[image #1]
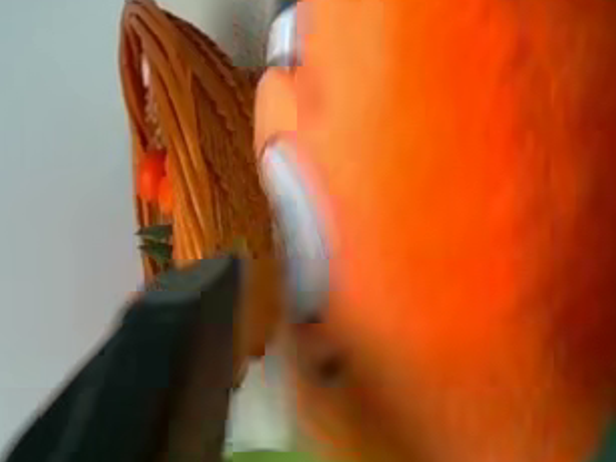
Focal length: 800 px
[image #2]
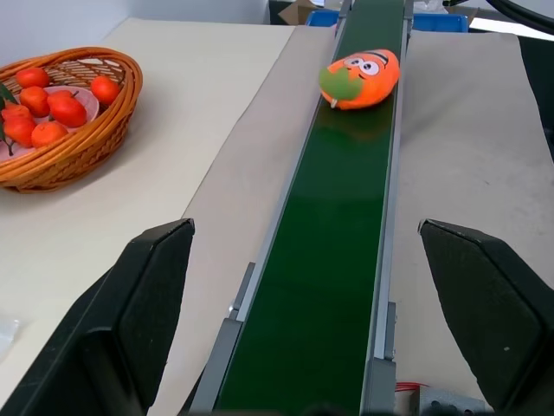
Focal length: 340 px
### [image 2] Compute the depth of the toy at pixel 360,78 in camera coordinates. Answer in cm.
31.6 cm

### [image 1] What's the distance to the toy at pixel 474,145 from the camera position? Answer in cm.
7.3 cm

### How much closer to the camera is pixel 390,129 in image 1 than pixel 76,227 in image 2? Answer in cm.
27.5 cm

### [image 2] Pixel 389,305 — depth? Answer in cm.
21.3 cm

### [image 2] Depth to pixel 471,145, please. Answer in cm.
38.7 cm

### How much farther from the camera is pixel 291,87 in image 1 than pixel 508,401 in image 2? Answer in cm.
2.4 cm

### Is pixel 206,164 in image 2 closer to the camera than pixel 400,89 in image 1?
nope

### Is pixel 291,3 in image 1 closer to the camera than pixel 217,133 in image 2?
yep

